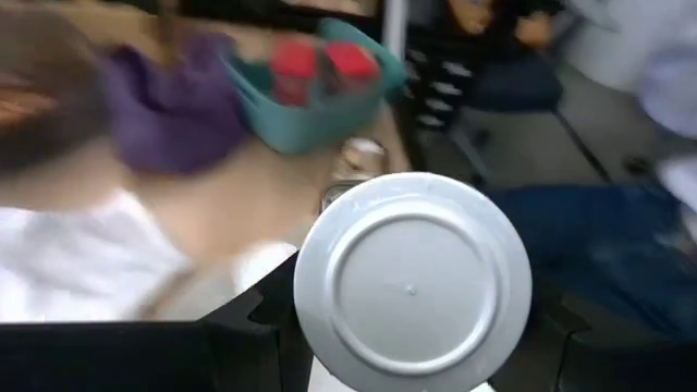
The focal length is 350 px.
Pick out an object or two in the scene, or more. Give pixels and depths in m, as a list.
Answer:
- white cap (413,288): 0.069 m

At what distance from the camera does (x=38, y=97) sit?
0.34 meters

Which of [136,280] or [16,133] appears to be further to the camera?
[16,133]

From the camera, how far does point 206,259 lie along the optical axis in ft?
1.08

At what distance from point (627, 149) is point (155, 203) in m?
2.63

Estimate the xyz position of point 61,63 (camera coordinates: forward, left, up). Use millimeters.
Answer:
(413, 343, 161)

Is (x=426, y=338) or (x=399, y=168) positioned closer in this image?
(x=426, y=338)

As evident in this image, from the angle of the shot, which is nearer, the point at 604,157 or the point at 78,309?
the point at 78,309

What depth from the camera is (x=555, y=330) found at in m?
0.06

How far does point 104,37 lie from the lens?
1.383ft

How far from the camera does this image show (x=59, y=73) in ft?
1.39

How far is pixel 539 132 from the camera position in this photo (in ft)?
6.87

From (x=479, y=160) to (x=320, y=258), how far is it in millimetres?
1803

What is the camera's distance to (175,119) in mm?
349

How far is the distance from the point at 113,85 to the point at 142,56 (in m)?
0.04

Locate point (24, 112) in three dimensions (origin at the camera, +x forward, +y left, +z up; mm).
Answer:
(319, 299, 80)

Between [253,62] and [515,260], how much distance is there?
44.1 centimetres

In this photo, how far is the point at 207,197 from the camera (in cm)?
37.2
